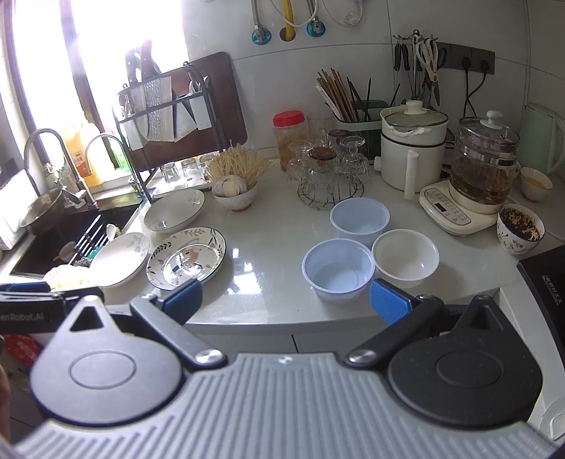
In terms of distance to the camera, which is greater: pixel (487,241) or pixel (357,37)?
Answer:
Pixel (357,37) is further away.
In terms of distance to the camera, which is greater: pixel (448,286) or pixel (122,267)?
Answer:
Pixel (122,267) is further away.
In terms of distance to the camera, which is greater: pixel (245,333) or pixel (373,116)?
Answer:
Pixel (373,116) is further away.
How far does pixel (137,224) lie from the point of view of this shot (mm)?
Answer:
Roughly 690 mm.
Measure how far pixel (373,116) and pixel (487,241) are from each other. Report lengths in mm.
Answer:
About 455 mm.
